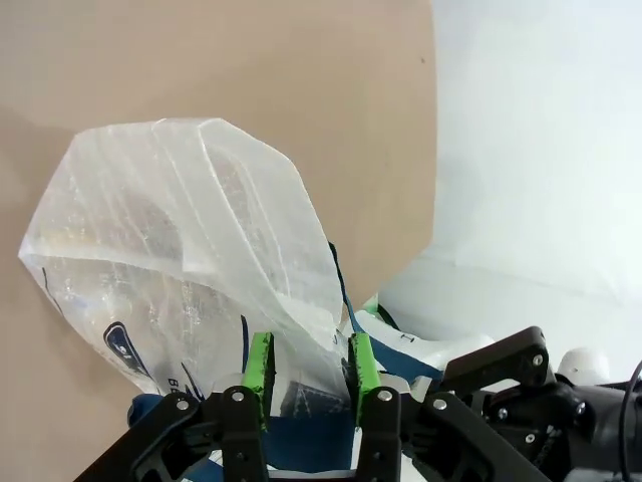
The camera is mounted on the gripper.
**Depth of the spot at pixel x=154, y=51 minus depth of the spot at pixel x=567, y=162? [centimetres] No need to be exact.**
-68 cm

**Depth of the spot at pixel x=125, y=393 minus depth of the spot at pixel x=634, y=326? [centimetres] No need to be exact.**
-67 cm

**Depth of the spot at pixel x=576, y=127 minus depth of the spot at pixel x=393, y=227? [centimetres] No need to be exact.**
15 cm

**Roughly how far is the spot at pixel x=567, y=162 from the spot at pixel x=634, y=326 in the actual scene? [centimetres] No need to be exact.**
70 cm

